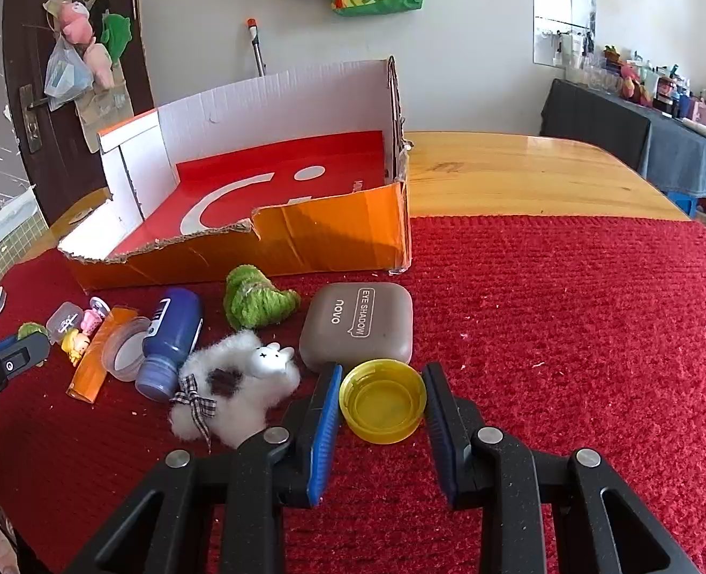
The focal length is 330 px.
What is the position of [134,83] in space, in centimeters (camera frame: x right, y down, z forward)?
(-103.0, -92.3, 104.9)

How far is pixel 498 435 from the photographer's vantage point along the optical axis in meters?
0.069

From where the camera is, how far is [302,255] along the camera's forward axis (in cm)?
17.5

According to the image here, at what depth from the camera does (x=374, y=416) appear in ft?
0.342

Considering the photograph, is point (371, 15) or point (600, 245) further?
point (371, 15)

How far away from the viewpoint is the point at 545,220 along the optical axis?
0.213m

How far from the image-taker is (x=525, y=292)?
6.26 inches

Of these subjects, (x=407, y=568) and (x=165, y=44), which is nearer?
(x=407, y=568)

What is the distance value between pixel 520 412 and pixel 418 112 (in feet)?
4.357

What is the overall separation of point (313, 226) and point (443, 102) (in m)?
1.268

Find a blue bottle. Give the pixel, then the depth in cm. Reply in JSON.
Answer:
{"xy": [171, 340], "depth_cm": 13.7}

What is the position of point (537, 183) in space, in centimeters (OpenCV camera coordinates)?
(17.6, -10.1, 27.1)

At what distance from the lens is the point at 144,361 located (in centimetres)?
13.0

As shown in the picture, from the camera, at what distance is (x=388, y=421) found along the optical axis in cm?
10.3

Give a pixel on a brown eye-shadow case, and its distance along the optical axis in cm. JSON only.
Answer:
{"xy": [359, 324], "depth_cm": 13.5}

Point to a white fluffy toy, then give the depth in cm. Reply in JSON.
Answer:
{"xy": [238, 383], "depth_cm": 12.5}

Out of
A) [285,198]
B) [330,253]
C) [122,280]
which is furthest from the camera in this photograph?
[285,198]

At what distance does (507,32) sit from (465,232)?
126.1 centimetres

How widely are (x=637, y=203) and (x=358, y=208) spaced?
0.303m

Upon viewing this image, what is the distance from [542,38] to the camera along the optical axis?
2.833ft

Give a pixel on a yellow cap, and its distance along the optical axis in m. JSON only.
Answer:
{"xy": [383, 400], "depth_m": 0.106}

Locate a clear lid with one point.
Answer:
(126, 348)
